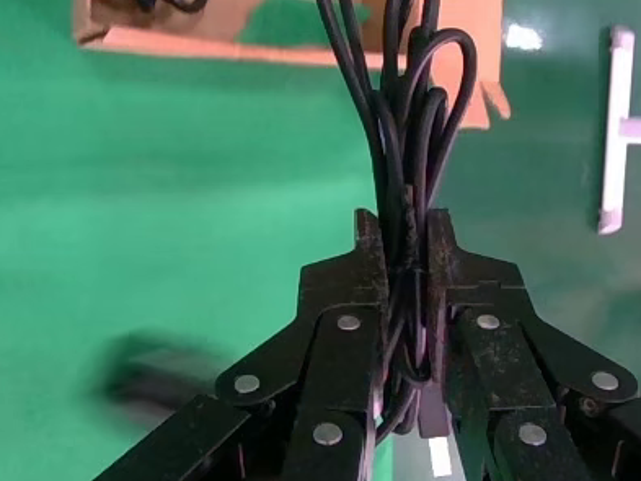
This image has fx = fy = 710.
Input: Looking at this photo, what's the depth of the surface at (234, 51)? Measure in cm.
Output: 34.8 centimeters
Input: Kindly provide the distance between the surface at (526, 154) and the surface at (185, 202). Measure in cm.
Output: 123.3 centimeters
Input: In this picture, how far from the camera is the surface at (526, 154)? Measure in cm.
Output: 150.5 centimeters
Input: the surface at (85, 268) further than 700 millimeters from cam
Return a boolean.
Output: false
